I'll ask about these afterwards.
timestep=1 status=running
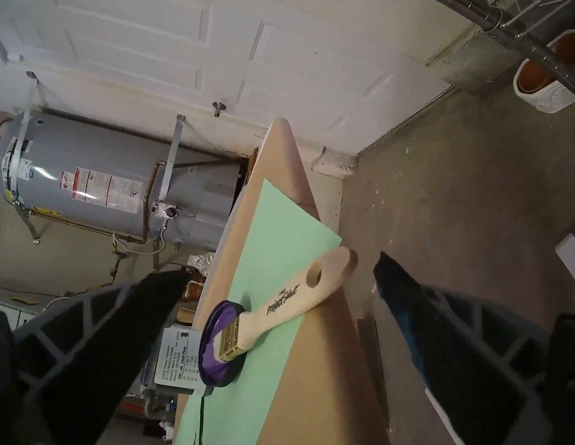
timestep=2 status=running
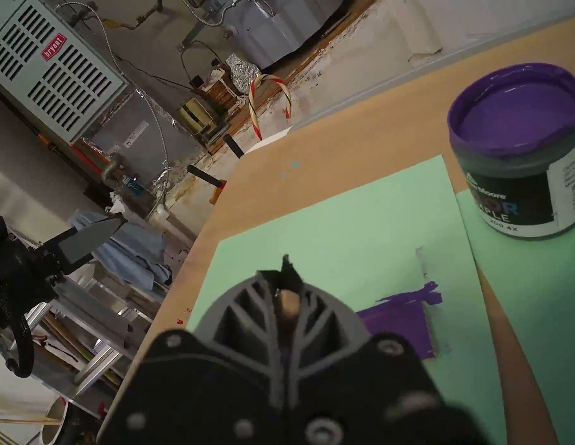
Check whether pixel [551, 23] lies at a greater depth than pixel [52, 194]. no
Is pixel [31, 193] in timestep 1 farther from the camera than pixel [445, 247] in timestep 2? yes
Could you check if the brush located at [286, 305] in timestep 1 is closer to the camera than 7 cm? no
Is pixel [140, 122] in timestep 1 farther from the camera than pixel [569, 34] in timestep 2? yes
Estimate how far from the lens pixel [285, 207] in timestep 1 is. 24.3 cm
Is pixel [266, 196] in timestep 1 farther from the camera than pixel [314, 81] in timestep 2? no
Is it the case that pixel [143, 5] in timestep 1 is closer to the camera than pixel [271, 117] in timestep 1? yes
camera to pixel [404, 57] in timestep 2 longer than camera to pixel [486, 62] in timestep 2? yes
